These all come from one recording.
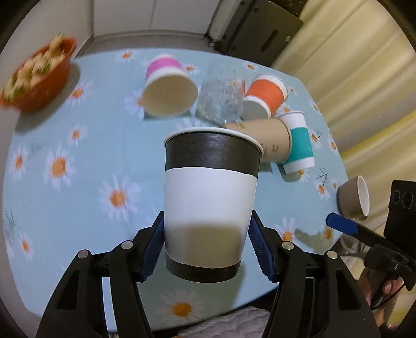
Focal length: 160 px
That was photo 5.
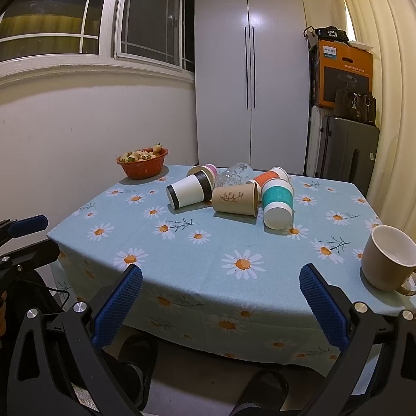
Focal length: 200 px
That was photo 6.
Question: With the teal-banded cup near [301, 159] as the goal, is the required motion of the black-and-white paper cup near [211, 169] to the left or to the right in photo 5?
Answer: right

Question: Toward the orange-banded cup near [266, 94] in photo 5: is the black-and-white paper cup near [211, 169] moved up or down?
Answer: up

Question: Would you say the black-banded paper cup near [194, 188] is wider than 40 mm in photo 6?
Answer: yes

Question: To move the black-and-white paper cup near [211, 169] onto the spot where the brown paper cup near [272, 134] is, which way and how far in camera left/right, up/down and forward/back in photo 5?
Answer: right by 80 mm; up by 48 mm; forward by 103 mm

